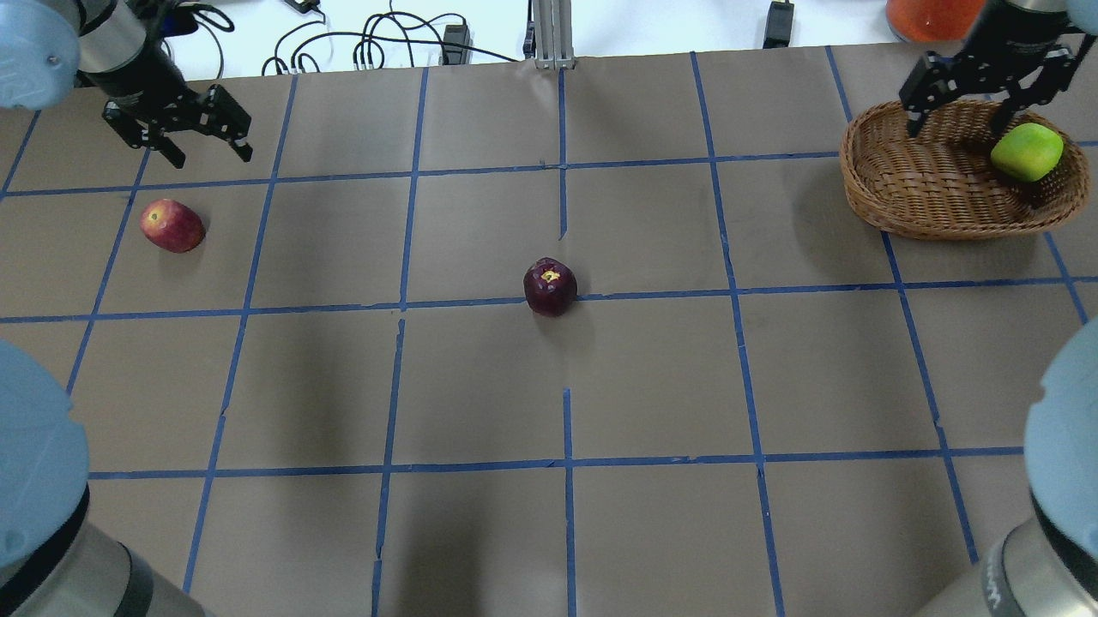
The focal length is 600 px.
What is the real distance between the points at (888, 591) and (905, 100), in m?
0.564
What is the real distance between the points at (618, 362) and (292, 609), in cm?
51.5
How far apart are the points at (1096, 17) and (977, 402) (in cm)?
53.7
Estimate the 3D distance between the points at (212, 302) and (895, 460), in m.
0.987
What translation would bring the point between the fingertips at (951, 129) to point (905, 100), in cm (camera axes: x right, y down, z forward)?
-7.9, -1.9, -4.2
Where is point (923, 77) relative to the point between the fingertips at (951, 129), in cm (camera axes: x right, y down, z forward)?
-7.8, -3.2, -7.3
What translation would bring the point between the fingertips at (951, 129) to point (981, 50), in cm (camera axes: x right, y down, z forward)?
-4.7, -4.2, -11.4
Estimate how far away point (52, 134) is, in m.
1.084
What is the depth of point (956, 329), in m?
0.832
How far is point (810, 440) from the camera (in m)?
0.777
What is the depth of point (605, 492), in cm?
76.8
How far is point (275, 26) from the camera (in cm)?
127.5
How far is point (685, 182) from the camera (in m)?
0.955
